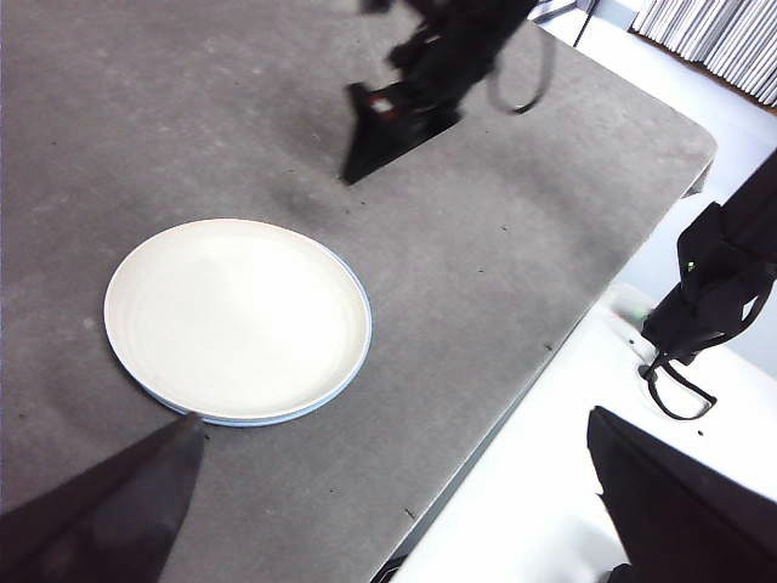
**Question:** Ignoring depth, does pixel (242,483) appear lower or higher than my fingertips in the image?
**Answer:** lower

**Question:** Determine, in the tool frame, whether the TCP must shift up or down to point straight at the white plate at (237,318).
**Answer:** down

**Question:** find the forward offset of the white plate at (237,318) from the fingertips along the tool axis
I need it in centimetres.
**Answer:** approximately 32.7cm

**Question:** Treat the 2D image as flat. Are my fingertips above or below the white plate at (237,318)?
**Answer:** below

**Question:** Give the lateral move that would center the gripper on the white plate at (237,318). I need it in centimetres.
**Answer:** left by 13.8cm

